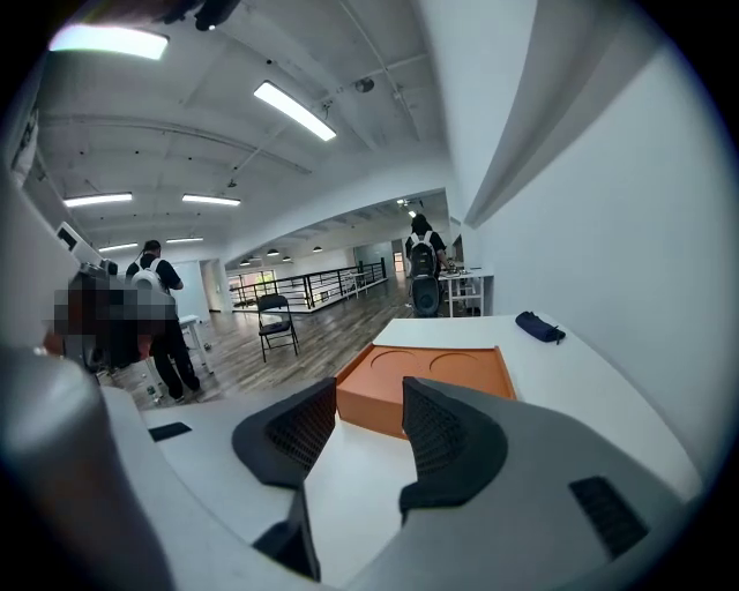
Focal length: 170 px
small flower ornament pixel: Small flower ornament not visible.
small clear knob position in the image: No small clear knob in view.
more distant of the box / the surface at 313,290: surface at 313,290
